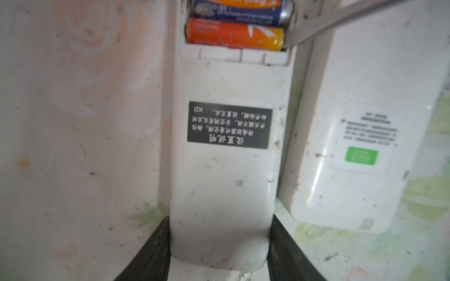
Vertically, in the gripper's view, how far is the remote seen at <229, 170> from the jaws' center line? In inches, please.
up by 1.6 inches
In the left-right direction, how far is the remote seen at <229, 170> from the fingers? In inches, please.
right by 0.2 inches
Estimate the camera's range to the remote seen at <229, 170>. In inches, please.
2.9 inches
